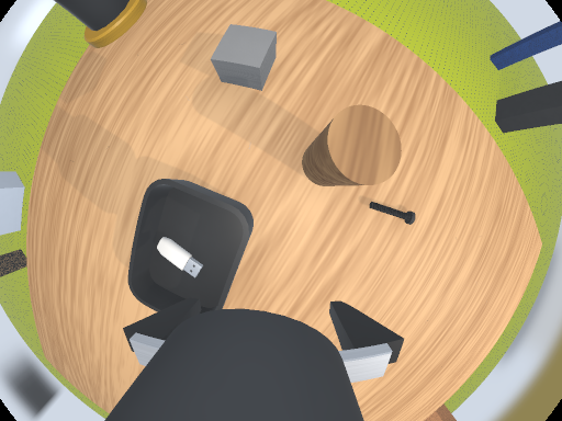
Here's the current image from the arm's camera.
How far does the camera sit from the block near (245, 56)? 0.111 m
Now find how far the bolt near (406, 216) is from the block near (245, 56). 0.173 m
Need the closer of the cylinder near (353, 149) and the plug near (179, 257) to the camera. the cylinder
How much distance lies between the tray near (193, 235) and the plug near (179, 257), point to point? 0.021 m
